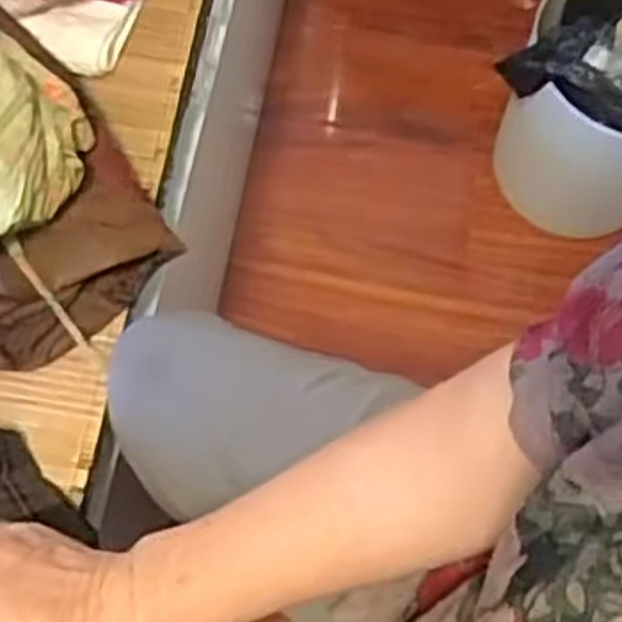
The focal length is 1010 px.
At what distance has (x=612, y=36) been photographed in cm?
103.4

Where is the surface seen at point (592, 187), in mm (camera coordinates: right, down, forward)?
(333, -147, 1181)

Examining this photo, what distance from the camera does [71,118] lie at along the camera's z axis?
2.226ft

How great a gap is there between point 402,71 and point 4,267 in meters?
0.715

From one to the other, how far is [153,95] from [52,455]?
286 mm

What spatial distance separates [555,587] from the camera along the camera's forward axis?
0.308m

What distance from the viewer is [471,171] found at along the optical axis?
1.219 metres

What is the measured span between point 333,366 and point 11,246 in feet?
0.749

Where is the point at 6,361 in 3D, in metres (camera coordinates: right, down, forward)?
(-0.202, 0.032, 0.680)

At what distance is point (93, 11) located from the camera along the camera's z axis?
0.777m

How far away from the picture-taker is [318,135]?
1.210 m

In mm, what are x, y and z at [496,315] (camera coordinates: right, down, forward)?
(208, 3, 1135)

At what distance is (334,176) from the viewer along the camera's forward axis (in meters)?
1.206

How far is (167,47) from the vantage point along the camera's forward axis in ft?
2.601

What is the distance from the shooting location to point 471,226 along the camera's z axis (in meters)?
1.194
